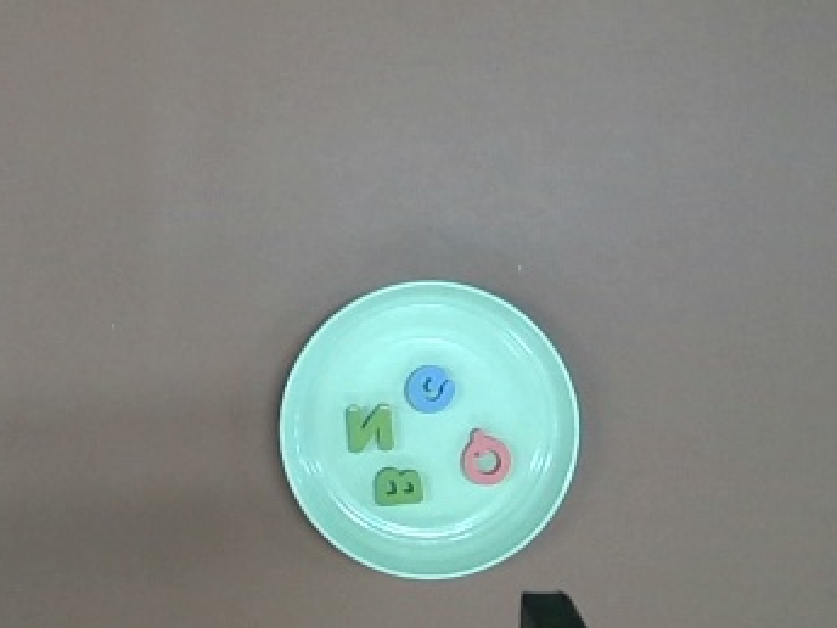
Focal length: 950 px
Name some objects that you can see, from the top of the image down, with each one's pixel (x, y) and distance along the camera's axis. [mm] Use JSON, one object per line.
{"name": "blue letter", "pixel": [429, 388], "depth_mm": 645}
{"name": "green letter", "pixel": [363, 427], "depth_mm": 644}
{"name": "green plate", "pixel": [429, 429], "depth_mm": 646}
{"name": "green letter", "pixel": [392, 485], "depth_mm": 643}

